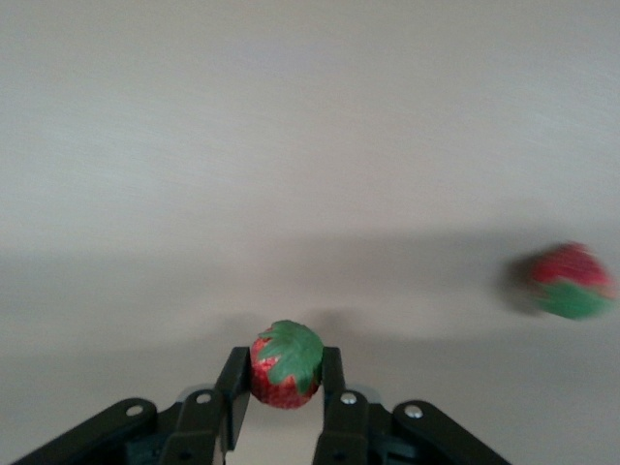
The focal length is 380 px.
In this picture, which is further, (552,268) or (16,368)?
(16,368)

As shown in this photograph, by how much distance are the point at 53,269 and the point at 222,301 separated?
0.089 metres

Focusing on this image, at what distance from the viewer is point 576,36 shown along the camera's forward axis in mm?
177

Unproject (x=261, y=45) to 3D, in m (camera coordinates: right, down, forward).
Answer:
(-0.025, -0.091, 0.180)

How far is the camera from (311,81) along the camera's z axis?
0.181 m

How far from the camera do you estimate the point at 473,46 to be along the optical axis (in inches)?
7.00

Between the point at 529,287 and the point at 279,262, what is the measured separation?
128 mm

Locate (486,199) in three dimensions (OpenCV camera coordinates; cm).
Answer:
(8.7, -1.7, 18.6)

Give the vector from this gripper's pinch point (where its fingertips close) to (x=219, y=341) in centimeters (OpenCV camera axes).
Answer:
(-3.8, -0.4, 3.2)

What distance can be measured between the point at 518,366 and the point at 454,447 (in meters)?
0.124

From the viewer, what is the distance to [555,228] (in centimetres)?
18.7

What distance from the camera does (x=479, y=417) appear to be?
0.648 feet

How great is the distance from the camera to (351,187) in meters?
0.186

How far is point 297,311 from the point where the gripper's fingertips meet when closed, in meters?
0.036

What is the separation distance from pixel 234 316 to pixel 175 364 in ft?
0.137

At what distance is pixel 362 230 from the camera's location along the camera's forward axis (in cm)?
18.8

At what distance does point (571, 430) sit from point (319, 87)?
0.221 metres

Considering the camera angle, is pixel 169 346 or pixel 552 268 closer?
pixel 552 268

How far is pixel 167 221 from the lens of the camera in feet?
0.621

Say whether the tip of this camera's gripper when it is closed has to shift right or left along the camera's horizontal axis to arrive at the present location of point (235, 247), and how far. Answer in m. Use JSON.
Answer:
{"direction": "left", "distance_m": 0.028}

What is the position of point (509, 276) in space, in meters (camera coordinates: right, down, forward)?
(0.100, 0.022, 0.190)

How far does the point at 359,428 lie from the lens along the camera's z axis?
0.336 feet

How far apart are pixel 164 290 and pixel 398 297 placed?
0.121m

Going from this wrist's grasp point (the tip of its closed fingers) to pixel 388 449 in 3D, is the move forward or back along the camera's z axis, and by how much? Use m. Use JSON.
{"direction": "back", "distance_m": 0.059}
